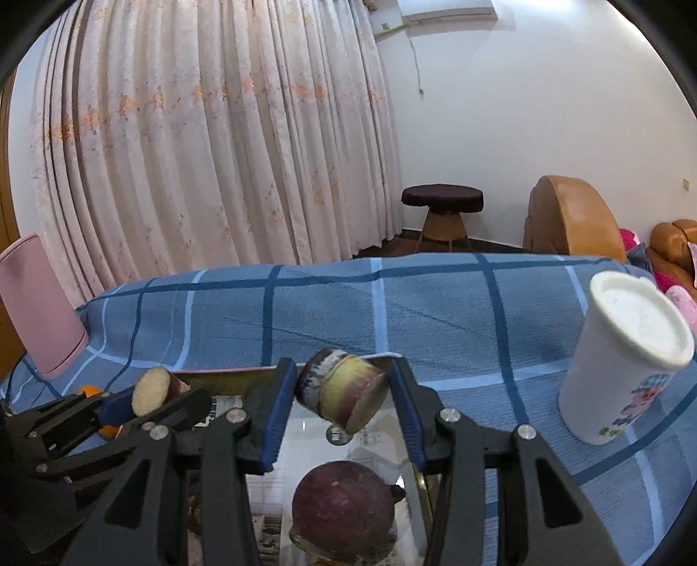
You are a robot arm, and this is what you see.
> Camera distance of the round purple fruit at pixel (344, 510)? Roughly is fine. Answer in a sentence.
The distance from the camera to the round purple fruit at pixel (344, 510) is 3 in.
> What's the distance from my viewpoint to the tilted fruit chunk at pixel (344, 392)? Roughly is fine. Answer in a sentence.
The camera sees the tilted fruit chunk at pixel (344, 392) at a depth of 4 in.
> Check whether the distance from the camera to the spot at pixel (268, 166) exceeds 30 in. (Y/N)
Y.
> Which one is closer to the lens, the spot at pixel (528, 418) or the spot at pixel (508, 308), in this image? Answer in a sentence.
The spot at pixel (528, 418) and the spot at pixel (508, 308) differ in depth, and the closer of them is the spot at pixel (528, 418).
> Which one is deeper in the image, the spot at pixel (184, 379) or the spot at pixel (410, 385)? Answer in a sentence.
Out of the spot at pixel (410, 385) and the spot at pixel (184, 379), the one further from the camera is the spot at pixel (184, 379).
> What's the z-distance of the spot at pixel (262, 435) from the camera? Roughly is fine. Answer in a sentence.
In this image, the depth of the spot at pixel (262, 435) is roughly 3 in.
